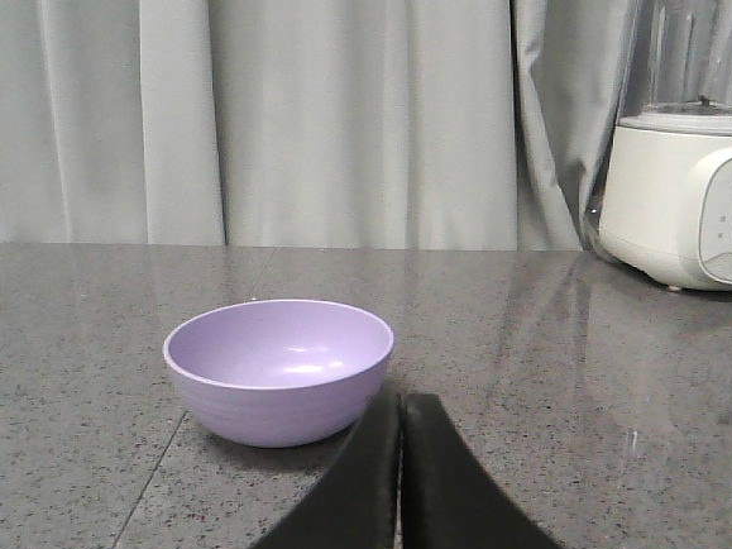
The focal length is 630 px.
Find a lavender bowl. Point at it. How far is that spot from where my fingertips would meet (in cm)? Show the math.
Where the fingertips would meet: at (405, 440), depth ~ 12.0 cm
Lavender bowl: at (276, 372), depth ~ 42.8 cm
Ahead = object depth - fingertip depth = 42.8 - 12.0 = 30.8 cm
Right of the fingertips ~ -8.7 cm
Down from the fingertips ~ 3.0 cm
Total distance = sqrt(ahead**2 + right**2 + down**2) = sqrt(30.8**2 + (-8.7)**2 + 3.0**2) = 32.1 cm
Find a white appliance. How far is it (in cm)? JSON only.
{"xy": [703, 208], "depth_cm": 61.9}
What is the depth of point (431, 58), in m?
0.783
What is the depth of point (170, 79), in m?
0.744
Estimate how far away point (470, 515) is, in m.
0.078
